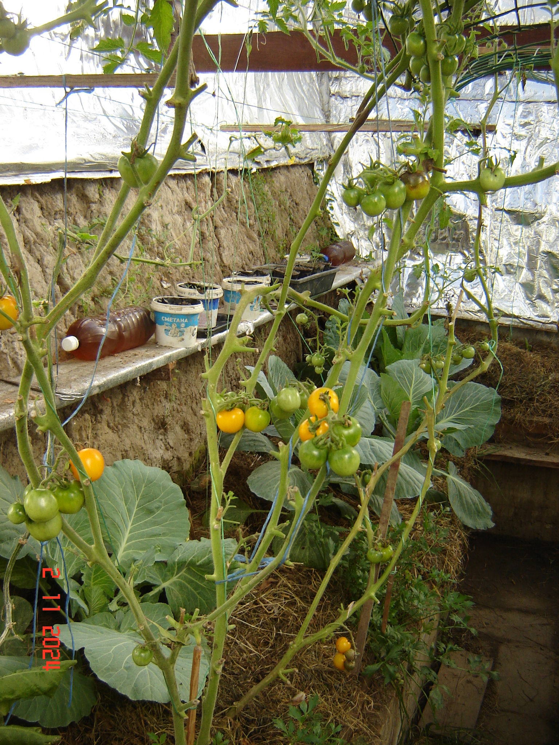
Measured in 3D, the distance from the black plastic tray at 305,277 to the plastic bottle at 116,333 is 107 centimeters.
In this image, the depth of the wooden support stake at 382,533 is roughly 216 centimeters.
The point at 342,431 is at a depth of 144 centimeters.
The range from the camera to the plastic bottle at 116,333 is 256 centimeters.
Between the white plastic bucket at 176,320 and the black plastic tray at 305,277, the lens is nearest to the white plastic bucket.
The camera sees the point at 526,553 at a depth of 418 centimeters.
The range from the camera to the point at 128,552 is 225 centimeters.
